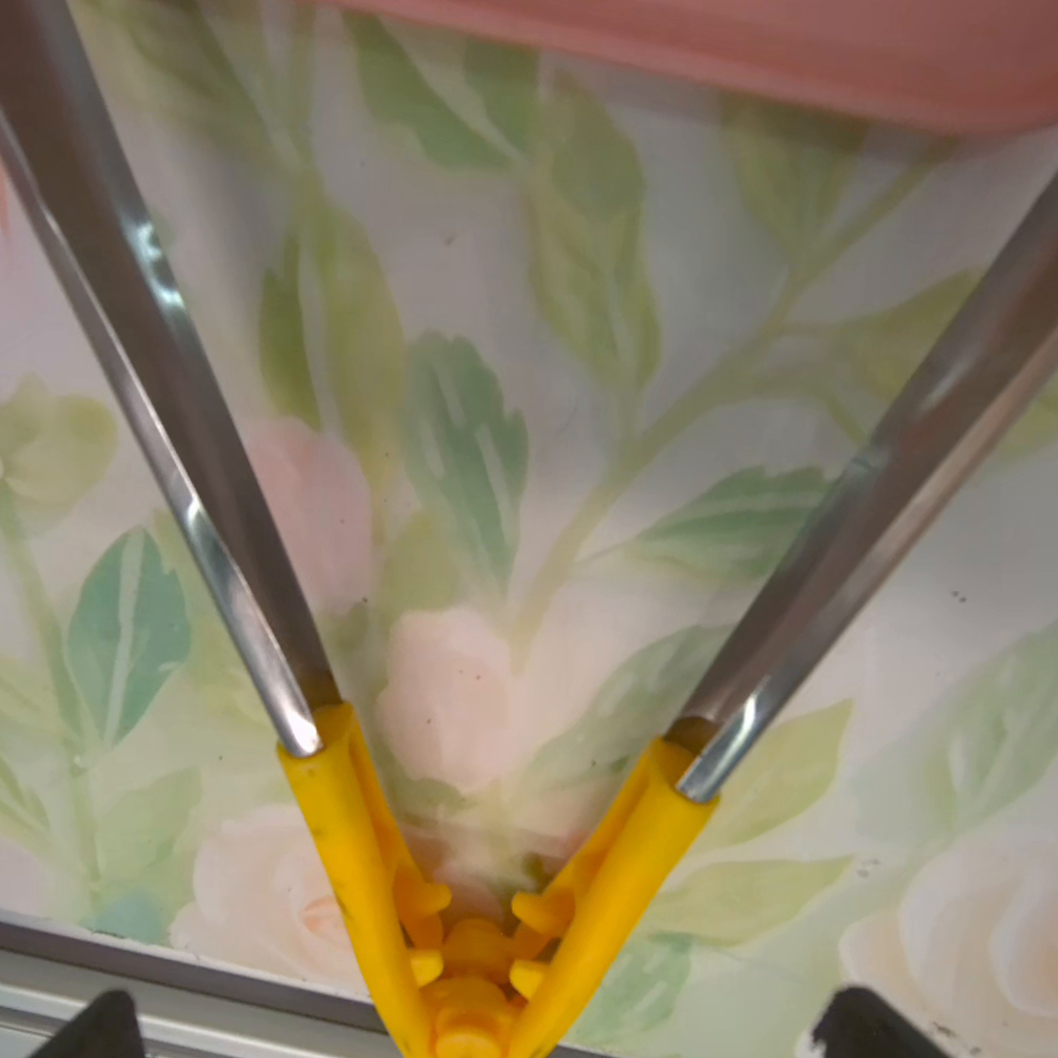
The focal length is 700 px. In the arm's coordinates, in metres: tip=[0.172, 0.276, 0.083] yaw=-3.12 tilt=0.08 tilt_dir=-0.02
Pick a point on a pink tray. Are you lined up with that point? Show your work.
Pink tray: pixel (942, 46)
Where the gripper would land: (514, 713)
Offset right in the picture ≈ 0.059 m
Offset up in the picture ≈ 0.112 m
Picture right, in the arm's axes = (cos(yaw), sin(yaw)) = (cos(-3.12), sin(-3.12)) = (-1.000, -0.022)
Picture up, in the arm's axes = (-sin(yaw), cos(yaw)) = (0.022, -1.000)
Move = offset right × picture right + offset up × picture up = 0.059 × (-1.000, -0.022) + 0.112 × (0.022, -1.000) = (-0.057, -0.113) m
Goal = tip + move = (0.172, 0.276) + (-0.057, -0.113) = (0.115, 0.163) m
Length of the move = √((-0.057)² + (-0.113)²) = 0.127 m
Lined up (within 0.02 m)? 0.127 ≥ 0.02, so no
